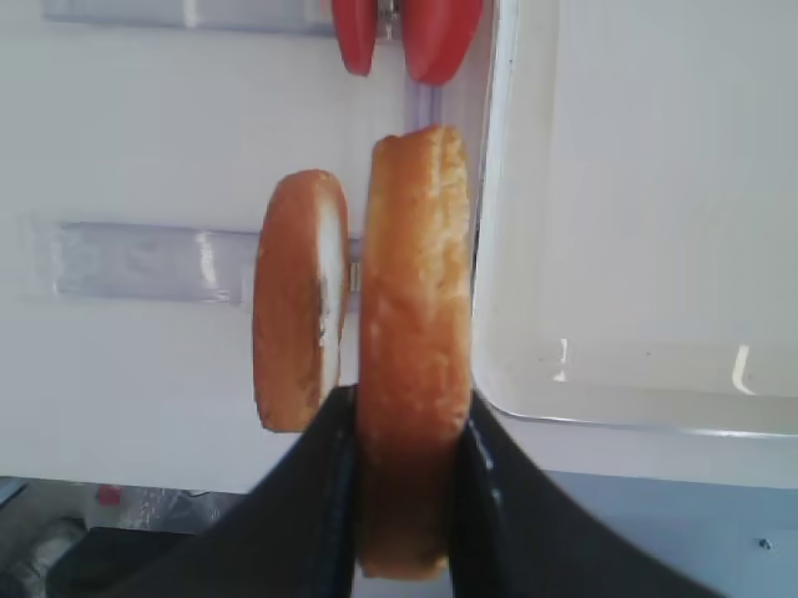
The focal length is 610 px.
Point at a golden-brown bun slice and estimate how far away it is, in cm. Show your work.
Position in the image: (414, 393)
Opposite edges: (360, 353), (468, 353)
Apparent size = 468 - 360 = 108 px
True size ≈ 1.7 cm
Distance from the camera = focal length × true size / apparent size = 610 × 1.7 / 108 = 9.6 cm
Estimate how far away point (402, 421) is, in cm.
9.4
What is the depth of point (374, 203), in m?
0.107
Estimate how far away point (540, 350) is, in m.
0.279
